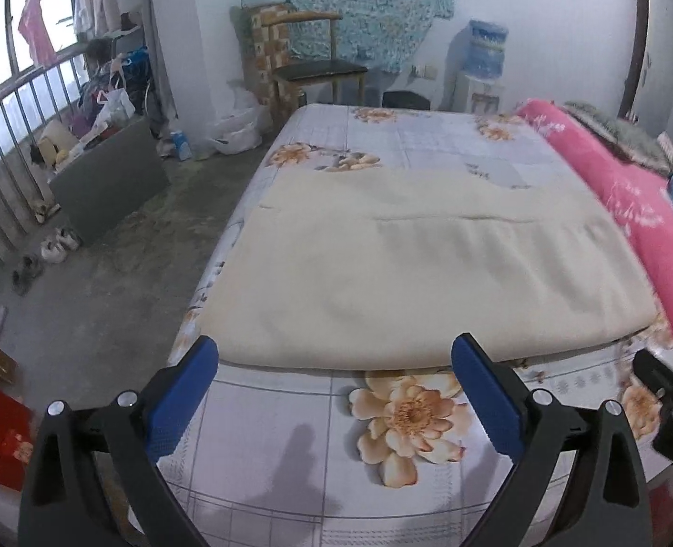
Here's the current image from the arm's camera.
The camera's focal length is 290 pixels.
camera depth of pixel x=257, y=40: 1.280 metres
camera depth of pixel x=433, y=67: 1.508 metres
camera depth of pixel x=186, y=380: 0.083 metres
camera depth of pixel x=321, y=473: 0.172 metres
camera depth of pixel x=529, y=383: 0.202 metres
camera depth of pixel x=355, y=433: 0.192 metres
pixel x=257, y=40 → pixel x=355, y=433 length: 1.908 metres
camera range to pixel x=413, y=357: 0.209 metres
